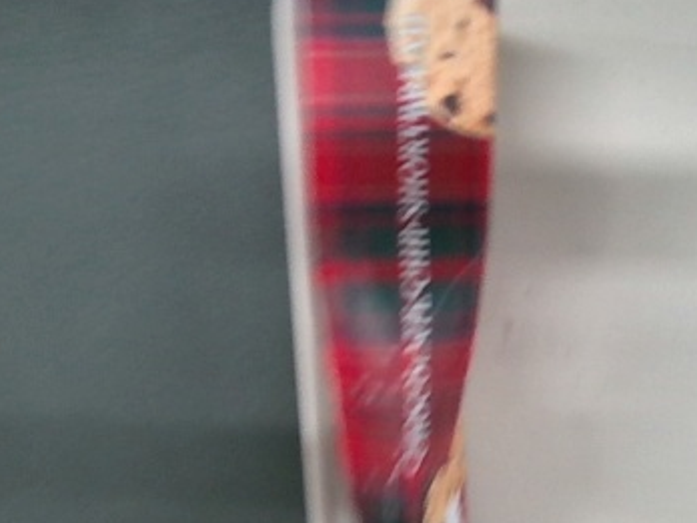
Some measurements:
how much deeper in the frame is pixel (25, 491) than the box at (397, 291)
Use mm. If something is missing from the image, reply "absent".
93
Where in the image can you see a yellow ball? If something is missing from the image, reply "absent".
absent
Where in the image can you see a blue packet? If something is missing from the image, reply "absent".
absent
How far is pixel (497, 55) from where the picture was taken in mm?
240
